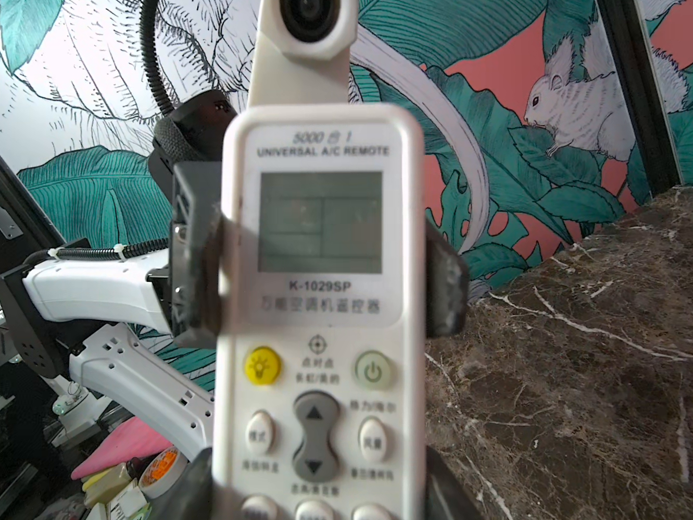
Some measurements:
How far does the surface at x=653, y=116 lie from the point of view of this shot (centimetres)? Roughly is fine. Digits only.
66
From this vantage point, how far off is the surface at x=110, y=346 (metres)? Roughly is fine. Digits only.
0.36
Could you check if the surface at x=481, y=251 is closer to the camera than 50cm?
No.
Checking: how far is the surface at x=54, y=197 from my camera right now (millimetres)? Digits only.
583
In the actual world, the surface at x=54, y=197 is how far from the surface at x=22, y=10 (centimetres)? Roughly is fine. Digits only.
27
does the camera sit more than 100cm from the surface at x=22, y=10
No.
